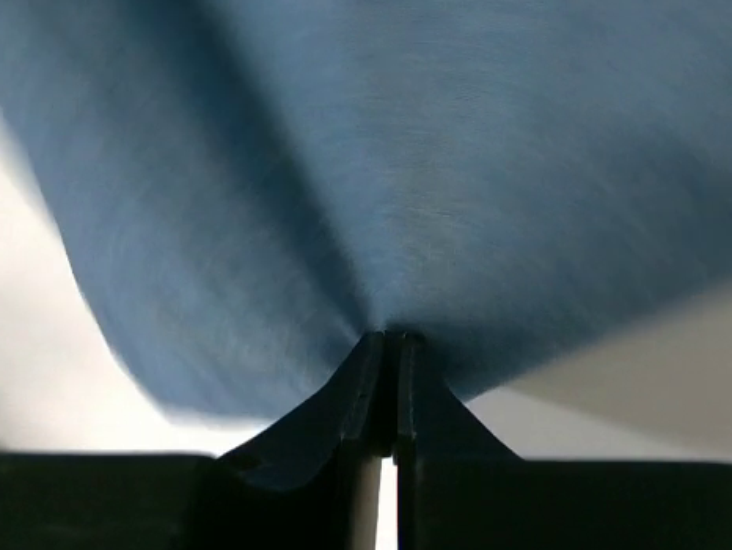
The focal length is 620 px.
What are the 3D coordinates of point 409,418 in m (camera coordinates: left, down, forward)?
(-0.007, 0.021, 0.092)

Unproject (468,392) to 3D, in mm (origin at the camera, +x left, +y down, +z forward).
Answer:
(-24, 27, 142)

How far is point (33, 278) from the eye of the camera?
0.229m

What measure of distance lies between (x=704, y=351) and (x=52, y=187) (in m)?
0.181

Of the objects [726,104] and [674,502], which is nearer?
[674,502]

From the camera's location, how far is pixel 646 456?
0.422 feet

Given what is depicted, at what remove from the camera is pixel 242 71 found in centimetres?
13.3

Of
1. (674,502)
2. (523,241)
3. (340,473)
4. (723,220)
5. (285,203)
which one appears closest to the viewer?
(674,502)

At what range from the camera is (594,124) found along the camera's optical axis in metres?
0.101

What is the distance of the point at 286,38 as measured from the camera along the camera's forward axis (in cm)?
12.3

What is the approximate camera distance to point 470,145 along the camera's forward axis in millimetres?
115

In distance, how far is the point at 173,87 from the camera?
14.5cm

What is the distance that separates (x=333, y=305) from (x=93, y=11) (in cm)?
8.7

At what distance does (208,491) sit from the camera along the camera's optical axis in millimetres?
37

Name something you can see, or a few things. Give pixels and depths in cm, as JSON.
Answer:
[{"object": "cloth", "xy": [453, 101], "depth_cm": 11.3}]

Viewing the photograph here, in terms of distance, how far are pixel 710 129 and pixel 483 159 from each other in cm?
4.0

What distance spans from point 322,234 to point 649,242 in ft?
0.232

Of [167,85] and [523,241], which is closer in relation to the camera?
[523,241]
